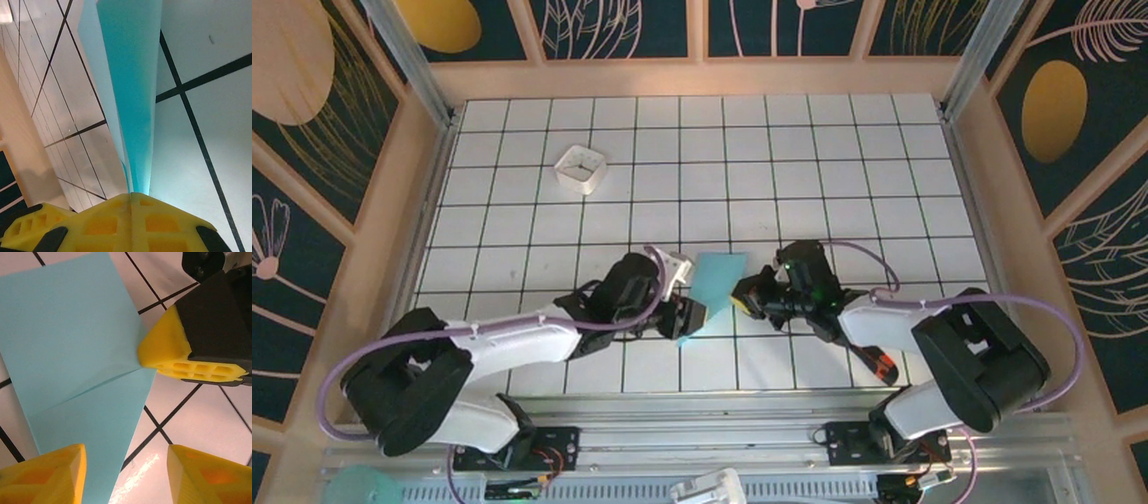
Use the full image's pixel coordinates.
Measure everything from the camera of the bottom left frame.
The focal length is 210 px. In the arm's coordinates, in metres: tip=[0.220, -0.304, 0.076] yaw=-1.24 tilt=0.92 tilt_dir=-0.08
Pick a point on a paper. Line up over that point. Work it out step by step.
Paper: at (66, 351)
Spot straight below the gripper: (82, 455)
Gap right in the image ≈ -0.019 m
Gap up in the image ≈ 0.078 m
Image right, in the arm's axes = (cos(yaw), sin(yaw)) = (cos(-1.24), sin(-1.24)) = (0.325, -0.946)
Image up, in the arm's axes = (-sin(yaw), cos(yaw)) = (0.946, 0.325)
Move = gap right × image right + gap up × image up = -0.019 × (0.325, -0.946) + 0.078 × (0.946, 0.325) = (0.068, 0.043) m
Goal = tip + move = (0.220, -0.304) + (0.068, 0.043) = (0.288, -0.261) m
Length of the move = √(0.068² + 0.043²) = 0.080 m
Lined up before the move (within 0.02 m)? 0.080 ≥ 0.02, so no
